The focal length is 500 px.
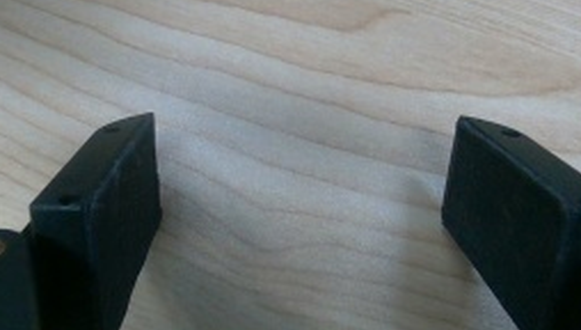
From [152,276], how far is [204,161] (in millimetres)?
28

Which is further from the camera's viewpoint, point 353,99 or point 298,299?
point 353,99

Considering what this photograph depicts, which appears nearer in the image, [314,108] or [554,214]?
[554,214]

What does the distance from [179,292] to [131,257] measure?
0.027 m

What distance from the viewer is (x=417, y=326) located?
102 mm

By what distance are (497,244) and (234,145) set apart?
60 millimetres

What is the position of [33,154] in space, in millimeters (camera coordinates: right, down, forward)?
(-60, -2, 112)

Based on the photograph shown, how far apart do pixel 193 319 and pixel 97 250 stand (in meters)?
0.041

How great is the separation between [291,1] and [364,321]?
0.279ft

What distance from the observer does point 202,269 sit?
4.09 inches

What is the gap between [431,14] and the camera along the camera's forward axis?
137mm

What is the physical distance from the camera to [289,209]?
11.0 cm

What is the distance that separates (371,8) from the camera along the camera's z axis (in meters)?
0.137

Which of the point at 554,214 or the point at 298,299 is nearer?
the point at 554,214

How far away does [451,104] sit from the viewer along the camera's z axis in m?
0.125

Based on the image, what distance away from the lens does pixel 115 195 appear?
7.1 centimetres

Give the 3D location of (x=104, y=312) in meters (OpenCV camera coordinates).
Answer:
(-0.025, 0.020, 0.067)

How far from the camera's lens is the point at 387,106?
4.85 inches

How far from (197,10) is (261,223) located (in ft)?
0.208

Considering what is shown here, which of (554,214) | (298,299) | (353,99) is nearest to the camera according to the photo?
(554,214)

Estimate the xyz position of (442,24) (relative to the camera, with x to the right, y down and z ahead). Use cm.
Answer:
(4.1, -3.8, 13.5)

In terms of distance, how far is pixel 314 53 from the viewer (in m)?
0.129

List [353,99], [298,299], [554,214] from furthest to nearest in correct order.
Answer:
[353,99]
[298,299]
[554,214]
